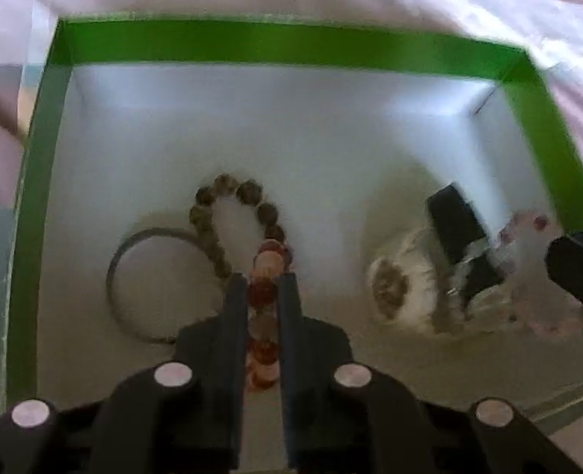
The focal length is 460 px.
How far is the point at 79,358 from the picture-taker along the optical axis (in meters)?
0.195

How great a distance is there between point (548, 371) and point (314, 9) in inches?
12.06

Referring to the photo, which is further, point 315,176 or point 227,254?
point 315,176

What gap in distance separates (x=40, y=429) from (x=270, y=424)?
146 millimetres

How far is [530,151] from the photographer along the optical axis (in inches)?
10.12

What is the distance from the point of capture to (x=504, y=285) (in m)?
0.204

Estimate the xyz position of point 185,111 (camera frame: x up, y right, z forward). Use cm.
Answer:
(7.3, -6.1, 25.6)

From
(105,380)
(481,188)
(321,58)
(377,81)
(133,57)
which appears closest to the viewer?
(105,380)

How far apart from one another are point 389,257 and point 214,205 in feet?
0.309

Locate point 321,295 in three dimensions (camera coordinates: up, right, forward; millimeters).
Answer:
(-30, 16, 235)

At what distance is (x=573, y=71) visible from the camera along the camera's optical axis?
14.53 inches

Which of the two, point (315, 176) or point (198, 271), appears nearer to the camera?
point (198, 271)

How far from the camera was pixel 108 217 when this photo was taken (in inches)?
8.87

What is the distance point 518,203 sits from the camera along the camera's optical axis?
270 mm

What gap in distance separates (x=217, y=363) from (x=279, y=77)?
0.193 meters

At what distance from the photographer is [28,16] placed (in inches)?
10.64

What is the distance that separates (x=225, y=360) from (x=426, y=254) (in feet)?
0.469

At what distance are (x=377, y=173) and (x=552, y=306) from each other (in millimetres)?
137

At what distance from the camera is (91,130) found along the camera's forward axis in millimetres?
237

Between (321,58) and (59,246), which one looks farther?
(321,58)

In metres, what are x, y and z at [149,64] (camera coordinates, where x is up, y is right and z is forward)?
(0.090, -0.075, 0.223)

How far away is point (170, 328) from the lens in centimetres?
21.1

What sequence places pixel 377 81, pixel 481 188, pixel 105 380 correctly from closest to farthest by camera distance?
1. pixel 105 380
2. pixel 377 81
3. pixel 481 188
